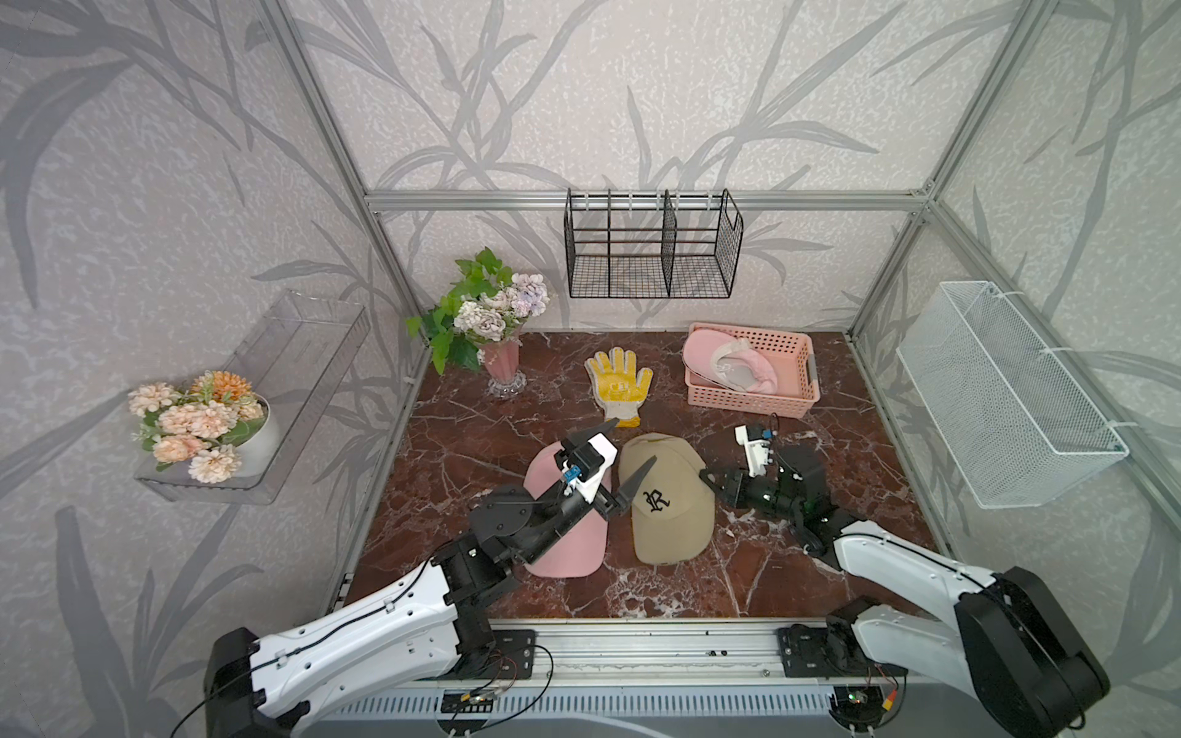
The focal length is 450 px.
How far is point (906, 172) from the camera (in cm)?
94.3
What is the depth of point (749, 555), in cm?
86.0
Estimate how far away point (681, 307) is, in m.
1.226
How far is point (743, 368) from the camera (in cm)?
110.0
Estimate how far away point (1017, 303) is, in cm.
74.7
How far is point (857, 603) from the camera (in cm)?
68.4
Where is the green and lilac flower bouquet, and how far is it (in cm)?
(483, 315), 84.3 cm
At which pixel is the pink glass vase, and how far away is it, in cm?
(502, 358), 98.9 cm
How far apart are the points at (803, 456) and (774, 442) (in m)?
0.098
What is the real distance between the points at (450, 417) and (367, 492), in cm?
23.3
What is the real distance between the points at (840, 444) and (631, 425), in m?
0.471
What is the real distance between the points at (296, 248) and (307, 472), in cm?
40.6
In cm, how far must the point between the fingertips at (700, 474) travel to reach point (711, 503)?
5.6
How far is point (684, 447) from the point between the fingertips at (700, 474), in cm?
5.9
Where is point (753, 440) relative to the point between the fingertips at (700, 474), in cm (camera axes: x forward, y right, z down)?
-6.0, 8.2, -7.2
